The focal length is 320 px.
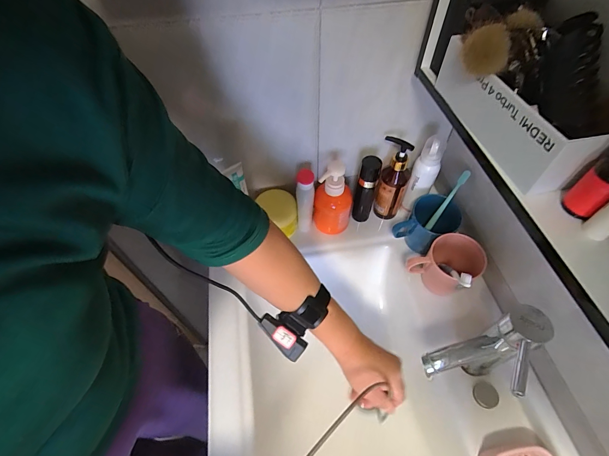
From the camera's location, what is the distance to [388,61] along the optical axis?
0.482 metres

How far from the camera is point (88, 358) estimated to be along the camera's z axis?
20.9cm

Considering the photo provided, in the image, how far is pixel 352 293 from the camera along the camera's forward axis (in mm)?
636

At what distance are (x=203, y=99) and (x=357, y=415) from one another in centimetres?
61.8

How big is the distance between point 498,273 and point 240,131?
1.595 ft

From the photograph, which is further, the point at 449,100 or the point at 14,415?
the point at 449,100

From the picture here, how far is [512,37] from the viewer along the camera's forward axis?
0.968ft

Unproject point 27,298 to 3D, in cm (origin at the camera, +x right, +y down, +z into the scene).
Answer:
(-14.9, 3.8, 17.1)

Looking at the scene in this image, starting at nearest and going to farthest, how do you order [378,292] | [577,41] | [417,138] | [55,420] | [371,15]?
[55,420]
[577,41]
[371,15]
[417,138]
[378,292]

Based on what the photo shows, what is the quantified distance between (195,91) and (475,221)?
1.698 feet

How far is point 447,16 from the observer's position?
1.319ft

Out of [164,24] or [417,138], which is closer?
[164,24]

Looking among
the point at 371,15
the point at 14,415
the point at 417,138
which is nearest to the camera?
the point at 14,415

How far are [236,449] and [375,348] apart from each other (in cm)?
24.1

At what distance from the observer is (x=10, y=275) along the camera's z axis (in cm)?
16.2

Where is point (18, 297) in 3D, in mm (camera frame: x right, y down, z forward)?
(-150, 36, 167)

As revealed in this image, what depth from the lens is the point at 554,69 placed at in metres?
0.282

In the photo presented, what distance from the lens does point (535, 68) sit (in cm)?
28.9

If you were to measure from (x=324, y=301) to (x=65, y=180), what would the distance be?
314 mm

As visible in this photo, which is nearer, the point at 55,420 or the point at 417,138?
the point at 55,420

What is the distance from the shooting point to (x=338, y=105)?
0.576m

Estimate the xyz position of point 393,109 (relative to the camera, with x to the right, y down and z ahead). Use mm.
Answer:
(153, -205, 549)
